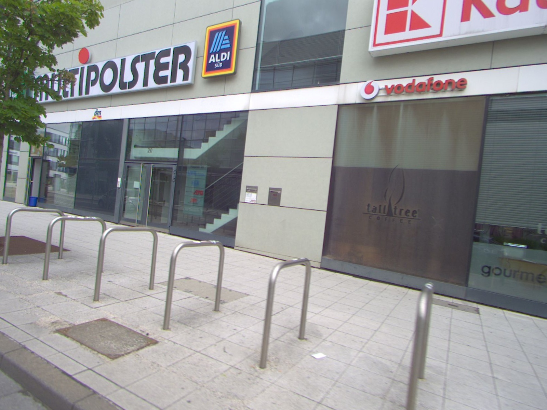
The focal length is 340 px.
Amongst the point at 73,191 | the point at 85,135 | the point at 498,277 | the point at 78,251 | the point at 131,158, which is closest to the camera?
the point at 498,277

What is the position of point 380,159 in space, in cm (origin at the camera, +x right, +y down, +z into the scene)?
(236, -97, 760)

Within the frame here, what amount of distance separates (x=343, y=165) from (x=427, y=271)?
9.39 feet

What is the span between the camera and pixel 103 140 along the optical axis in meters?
12.8

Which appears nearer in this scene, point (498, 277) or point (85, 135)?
point (498, 277)

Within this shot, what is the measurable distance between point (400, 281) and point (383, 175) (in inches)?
87.3

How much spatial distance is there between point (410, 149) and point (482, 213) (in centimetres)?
184

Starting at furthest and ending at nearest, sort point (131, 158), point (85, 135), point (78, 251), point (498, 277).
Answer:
point (85, 135) → point (131, 158) → point (78, 251) → point (498, 277)

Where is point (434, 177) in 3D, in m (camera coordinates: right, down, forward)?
(3.29, -0.53, 7.06)

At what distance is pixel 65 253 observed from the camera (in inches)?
258

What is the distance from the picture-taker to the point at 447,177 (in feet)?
22.8

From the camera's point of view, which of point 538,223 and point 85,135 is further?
point 85,135

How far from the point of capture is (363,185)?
305 inches

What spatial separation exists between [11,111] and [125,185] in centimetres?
583

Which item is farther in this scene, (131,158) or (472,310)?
(131,158)

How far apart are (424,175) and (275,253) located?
3904 millimetres

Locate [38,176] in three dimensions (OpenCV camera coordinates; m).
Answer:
(-11.33, -1.32, 15.94)

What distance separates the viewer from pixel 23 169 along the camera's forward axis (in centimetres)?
1574

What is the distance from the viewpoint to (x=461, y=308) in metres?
5.99

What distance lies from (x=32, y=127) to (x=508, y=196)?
8.99 metres

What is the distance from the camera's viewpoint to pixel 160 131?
1340 centimetres

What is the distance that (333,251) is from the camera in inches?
315

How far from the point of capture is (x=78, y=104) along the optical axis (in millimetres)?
13698
